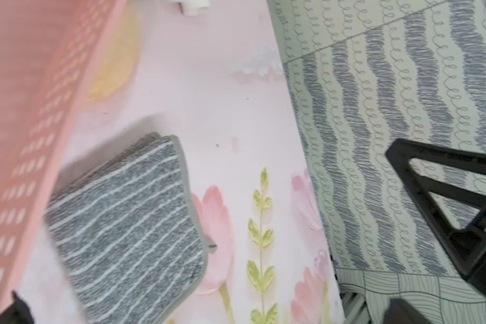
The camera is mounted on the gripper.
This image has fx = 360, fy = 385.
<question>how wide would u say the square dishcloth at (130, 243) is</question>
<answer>12.9 cm.</answer>
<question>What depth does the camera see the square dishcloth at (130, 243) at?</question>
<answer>30.9 cm.</answer>
